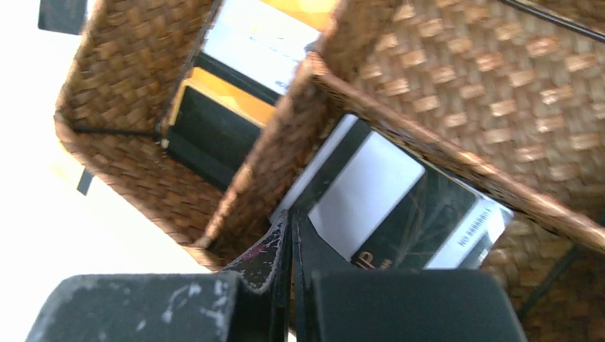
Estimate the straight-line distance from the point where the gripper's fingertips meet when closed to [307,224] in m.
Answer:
0.028

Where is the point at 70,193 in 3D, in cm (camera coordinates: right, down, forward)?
(-19.7, 1.7, 26.0)

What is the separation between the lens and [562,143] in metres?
0.158

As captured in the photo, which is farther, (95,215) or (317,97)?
(95,215)

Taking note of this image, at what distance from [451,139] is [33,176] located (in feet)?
1.112

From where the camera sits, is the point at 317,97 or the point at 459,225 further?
the point at 459,225

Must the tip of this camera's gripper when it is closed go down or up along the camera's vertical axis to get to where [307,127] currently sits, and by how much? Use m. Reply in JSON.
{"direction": "up", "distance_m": 0.044}

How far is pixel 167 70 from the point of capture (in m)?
0.200

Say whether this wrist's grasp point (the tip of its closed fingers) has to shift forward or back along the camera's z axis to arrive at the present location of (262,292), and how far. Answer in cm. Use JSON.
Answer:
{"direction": "back", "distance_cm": 10.7}

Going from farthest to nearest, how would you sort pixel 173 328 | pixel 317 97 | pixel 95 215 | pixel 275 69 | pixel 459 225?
pixel 95 215 → pixel 275 69 → pixel 459 225 → pixel 317 97 → pixel 173 328

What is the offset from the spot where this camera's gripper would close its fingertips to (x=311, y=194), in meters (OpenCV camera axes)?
(0.009, -0.007, 0.041)

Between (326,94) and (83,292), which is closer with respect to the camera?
(83,292)

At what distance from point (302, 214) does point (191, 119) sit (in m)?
0.116

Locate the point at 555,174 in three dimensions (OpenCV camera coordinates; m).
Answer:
(0.132, 0.001, 0.159)

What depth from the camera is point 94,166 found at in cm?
15.5

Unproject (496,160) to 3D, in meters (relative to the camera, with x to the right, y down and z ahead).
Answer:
(0.106, -0.007, 0.167)

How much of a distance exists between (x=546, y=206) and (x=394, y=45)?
4.60 inches

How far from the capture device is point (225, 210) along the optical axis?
134 mm

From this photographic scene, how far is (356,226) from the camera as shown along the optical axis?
0.182 m

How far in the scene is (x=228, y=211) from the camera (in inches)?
5.33

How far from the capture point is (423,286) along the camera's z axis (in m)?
0.033

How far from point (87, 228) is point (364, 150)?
23.8 cm

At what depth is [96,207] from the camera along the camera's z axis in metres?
0.253

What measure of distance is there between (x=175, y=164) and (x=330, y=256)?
0.153 metres

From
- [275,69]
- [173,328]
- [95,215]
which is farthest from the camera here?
[95,215]

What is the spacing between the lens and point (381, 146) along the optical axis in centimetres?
17.5

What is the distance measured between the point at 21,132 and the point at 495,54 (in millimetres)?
373
